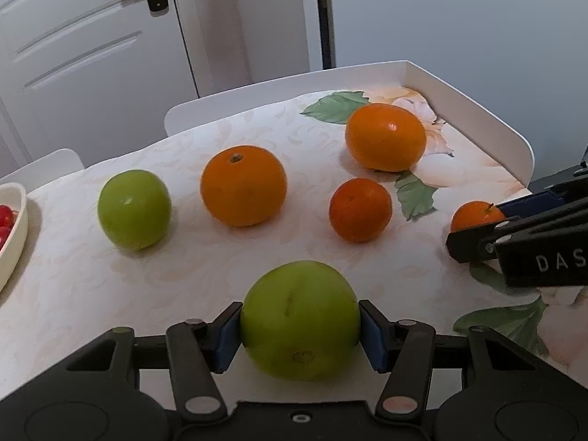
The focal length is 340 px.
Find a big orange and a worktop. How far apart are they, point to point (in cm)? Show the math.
Big orange: pixel (243, 186), depth ≈ 20.1 cm
Worktop: pixel (82, 282), depth ≈ 20.2 cm
Offset across the image ≈ 13.9 cm
Depth offset = 20.2 − 20.1 = 0.1 cm
Distance = √(offset across the image² + depth offset²) = √(13.9² + 0.1²) = 13.9 cm
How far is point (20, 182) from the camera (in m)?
0.276
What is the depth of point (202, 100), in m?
0.303
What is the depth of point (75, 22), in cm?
74.0
